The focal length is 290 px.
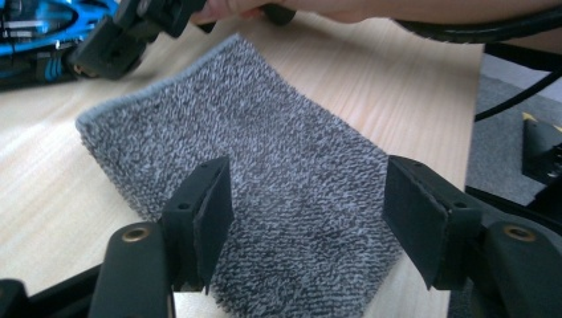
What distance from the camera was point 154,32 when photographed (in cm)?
14.9

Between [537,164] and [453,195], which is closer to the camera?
[453,195]

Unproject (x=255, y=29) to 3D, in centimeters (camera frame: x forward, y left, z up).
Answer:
(22.6, 2.1, 10.2)

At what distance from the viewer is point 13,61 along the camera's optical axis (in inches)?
6.05

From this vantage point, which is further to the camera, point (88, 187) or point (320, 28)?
point (320, 28)

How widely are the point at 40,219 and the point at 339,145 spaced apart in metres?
0.15

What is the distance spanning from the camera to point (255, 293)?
0.10 m

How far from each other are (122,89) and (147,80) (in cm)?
1.6

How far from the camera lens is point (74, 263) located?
0.410ft

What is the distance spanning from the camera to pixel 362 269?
11.9 cm

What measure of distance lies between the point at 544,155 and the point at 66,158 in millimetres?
1695

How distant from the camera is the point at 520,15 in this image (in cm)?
17.5

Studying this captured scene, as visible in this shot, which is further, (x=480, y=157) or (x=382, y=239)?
(x=480, y=157)

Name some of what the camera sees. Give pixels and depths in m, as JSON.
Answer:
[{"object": "cloth", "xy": [265, 133], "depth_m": 0.167}]

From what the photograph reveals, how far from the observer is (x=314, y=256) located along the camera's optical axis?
0.12m

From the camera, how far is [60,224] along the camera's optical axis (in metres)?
0.13

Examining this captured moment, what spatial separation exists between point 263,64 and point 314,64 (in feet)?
0.14

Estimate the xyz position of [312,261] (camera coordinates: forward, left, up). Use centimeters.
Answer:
(11.8, -1.3, -4.2)
